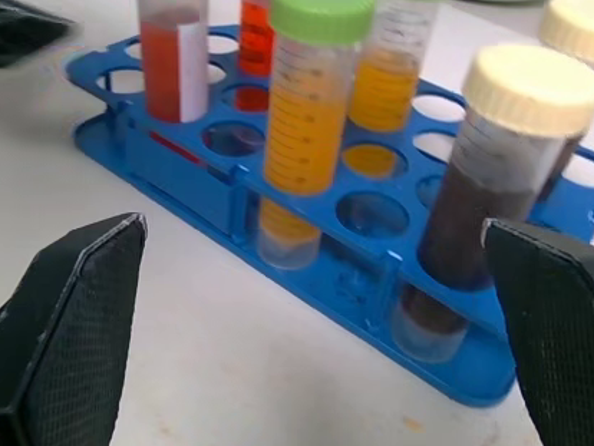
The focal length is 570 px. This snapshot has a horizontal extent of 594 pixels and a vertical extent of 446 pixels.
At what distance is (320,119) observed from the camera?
0.665 feet

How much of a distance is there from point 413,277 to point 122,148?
0.587 feet

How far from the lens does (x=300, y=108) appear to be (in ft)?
0.655

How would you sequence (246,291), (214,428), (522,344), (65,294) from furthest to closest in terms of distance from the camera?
(246,291), (214,428), (522,344), (65,294)

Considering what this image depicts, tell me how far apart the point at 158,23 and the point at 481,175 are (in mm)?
142

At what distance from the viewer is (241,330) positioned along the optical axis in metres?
0.231

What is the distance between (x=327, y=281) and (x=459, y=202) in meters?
0.080

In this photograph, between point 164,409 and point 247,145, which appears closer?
point 164,409

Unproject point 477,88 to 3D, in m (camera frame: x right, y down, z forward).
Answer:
(0.050, -0.038, 0.160)

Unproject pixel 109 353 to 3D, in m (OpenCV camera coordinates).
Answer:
(-0.027, 0.019, 0.079)

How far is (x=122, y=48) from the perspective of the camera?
0.987 feet

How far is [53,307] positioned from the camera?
6.6 centimetres

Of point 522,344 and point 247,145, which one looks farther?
point 247,145

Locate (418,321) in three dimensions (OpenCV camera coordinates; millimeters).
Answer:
(44, 37, 214)

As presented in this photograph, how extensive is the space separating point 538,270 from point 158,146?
202mm

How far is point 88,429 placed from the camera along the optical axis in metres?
0.071

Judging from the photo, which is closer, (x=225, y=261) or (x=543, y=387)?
(x=543, y=387)

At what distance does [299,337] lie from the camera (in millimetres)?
232

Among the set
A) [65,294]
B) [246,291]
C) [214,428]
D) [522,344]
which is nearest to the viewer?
[65,294]

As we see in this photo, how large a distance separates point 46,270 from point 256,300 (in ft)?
0.572

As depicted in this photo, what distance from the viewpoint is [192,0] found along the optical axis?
8.82 inches

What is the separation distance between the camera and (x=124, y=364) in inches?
3.39
